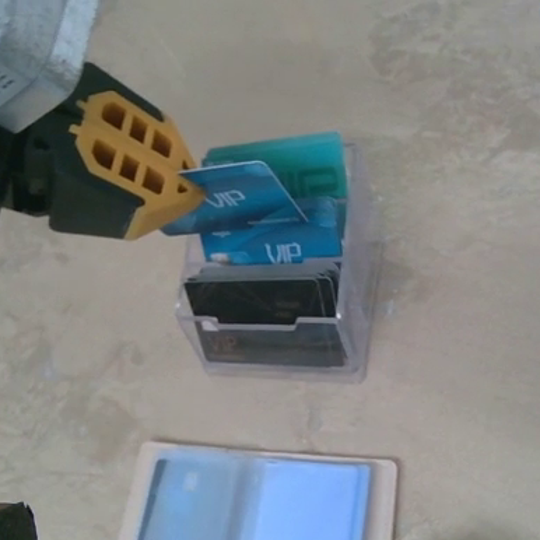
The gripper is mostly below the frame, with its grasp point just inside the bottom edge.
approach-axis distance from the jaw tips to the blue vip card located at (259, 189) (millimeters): 204
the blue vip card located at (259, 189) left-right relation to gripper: left
